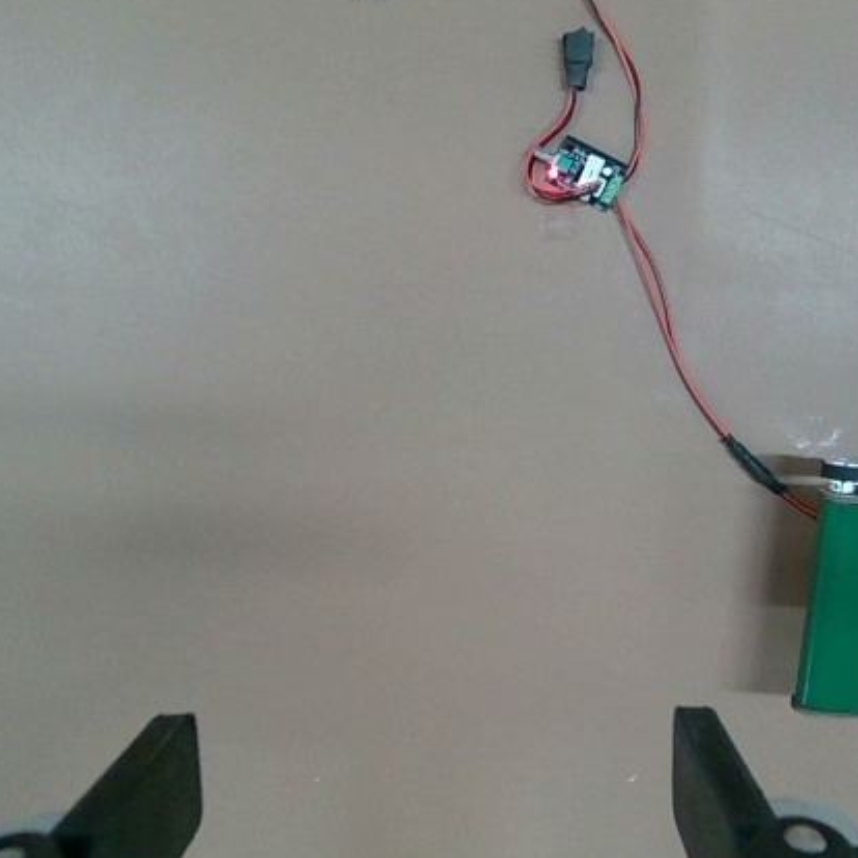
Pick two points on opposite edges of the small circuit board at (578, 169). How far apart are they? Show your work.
Actual span: about 5.8 cm
Edge pixels: (544, 151), (618, 190)
Span in the image = sqrt((618 - 544)^2 + (190 - 151)^2) = 84 px
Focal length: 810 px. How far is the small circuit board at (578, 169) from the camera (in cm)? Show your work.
Distance = focal length * actual span / span in the image = 810 * 5.8 / 84 = 55.9 cm
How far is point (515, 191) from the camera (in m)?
0.568
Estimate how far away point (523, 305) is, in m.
0.581
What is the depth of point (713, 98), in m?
0.559
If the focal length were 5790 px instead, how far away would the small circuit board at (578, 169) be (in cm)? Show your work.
Distance = focal length * actual span / span in the image = 5790 * 5.8 / 84 = 399.8 cm
